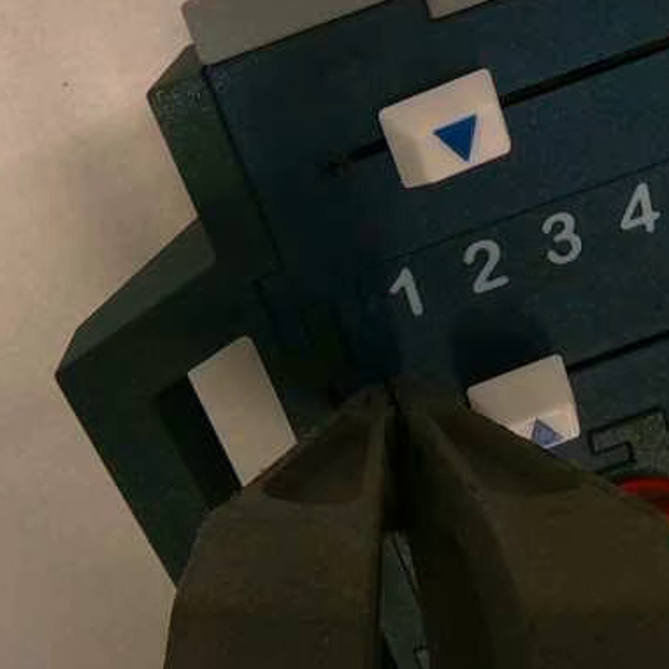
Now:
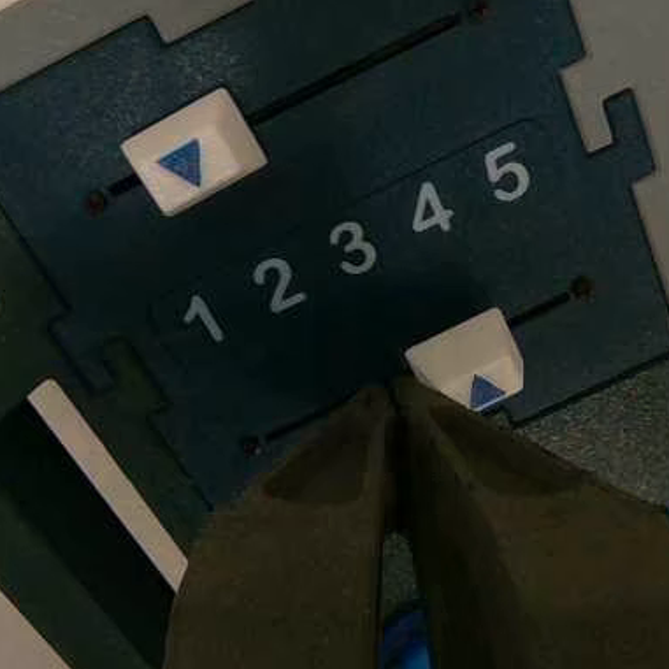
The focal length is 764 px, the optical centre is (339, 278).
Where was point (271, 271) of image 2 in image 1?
[481, 252]
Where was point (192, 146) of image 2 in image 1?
[470, 120]
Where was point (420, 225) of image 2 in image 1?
[627, 223]
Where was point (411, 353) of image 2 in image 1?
[591, 346]
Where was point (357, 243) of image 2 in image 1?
[567, 234]
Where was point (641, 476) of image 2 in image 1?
out of view
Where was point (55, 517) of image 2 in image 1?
[209, 473]
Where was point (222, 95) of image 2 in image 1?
[484, 75]
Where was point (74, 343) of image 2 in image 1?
[278, 302]
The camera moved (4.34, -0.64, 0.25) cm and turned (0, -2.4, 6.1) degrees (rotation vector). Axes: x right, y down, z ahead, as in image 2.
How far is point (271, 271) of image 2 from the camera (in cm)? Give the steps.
Same point in image 1: (481, 252)
Lens distortion: small
Corrected for the turn = (481, 252) rotated by (0, 2.4, -6.1) degrees = (511, 235)
Parallax in x = 511 - 271 = 240 px
Pixels from centre = 511 - 339 = 172 px
Depth = (focal length * move right - pixels from centre * move ahead) / parallax = (764 * 4.34 - 172 * 0.25) / 240 = (3315.76 - 43) / 240 = 3272.76 / 240 = 13.6 cm
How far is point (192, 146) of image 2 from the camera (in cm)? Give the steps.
Same point in image 1: (470, 120)
Lens distortion: small
Corrected for the turn = (470, 120) rotated by (0, 2.4, -6.1) degrees = (485, 104)
Parallax in x = 485 - 192 = 293 px
Pixels from centre = 485 - 339 = 146 px
Depth = (focal length * move right - pixels from centre * move ahead) / parallax = (764 * 4.34 - 146 * 0.25) / 293 = (3315.76 - 36.5) / 293 = 3279.26 / 293 = 11.2 cm
